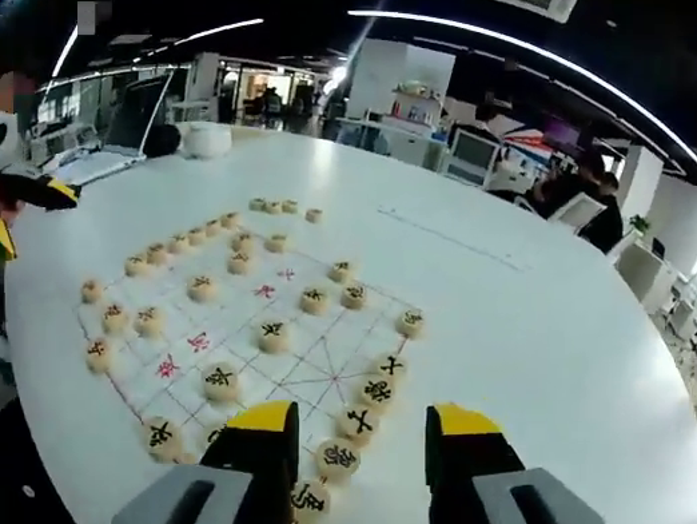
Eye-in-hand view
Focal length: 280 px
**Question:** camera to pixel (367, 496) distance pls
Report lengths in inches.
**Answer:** 4.9 in

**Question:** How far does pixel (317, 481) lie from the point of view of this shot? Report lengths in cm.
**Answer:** 12.2 cm

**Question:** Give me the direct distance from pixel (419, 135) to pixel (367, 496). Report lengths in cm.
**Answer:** 341.5 cm

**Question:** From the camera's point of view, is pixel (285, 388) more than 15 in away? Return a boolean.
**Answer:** false

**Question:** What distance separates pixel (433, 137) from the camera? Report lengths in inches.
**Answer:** 137.0 in

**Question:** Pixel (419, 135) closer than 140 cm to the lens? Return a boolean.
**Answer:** false

